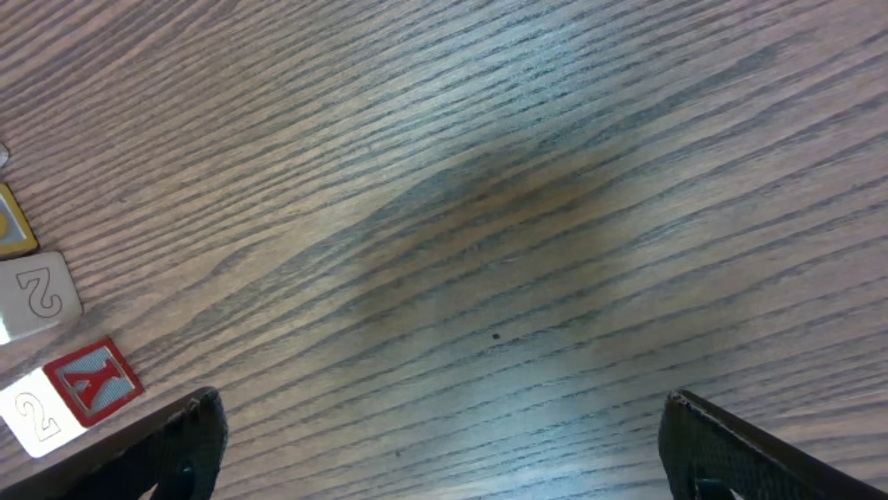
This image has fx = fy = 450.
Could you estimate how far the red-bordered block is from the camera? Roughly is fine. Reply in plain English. The distance between the lens and the red-bordered block is 18 cm.
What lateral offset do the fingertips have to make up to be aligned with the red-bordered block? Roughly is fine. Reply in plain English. The left/right displacement of the red-bordered block relative to the tool tip is 14 cm to the left.
